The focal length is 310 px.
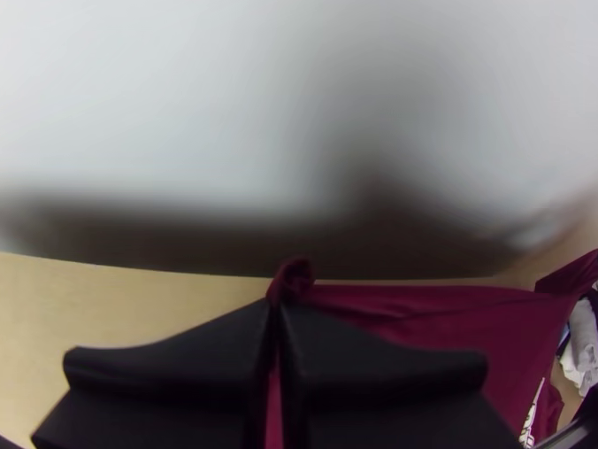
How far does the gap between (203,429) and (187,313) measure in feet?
0.675

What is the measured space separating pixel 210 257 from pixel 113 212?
16.5 centimetres

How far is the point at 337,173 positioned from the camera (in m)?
0.324

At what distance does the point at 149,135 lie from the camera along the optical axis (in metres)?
0.241

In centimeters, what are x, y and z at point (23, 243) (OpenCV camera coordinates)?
(-42.7, 2.9, 33.1)

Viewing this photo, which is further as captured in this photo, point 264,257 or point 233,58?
point 264,257

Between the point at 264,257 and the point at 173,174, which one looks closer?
the point at 173,174

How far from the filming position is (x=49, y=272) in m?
0.182

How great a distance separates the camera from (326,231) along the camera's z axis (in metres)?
0.424

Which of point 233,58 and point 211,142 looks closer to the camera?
point 233,58

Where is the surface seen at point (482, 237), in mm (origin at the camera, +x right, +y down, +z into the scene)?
(375, 26, 542)

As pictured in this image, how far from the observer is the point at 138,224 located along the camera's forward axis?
348 millimetres

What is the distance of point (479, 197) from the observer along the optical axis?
0.406 metres

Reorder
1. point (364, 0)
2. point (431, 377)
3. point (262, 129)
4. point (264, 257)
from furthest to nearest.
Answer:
point (264, 257), point (262, 129), point (364, 0), point (431, 377)

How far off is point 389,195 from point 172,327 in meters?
0.290

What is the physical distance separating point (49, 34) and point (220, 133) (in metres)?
0.176

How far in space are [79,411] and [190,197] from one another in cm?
31.1

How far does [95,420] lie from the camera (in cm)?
3.0

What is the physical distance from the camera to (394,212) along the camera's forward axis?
410 millimetres

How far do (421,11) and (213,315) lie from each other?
11.22 inches

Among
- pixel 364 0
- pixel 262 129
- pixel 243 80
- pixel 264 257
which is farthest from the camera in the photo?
pixel 264 257

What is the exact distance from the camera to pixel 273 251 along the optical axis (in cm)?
44.9

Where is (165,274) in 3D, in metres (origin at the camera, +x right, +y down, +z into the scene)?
(-0.107, 0.040, 0.229)
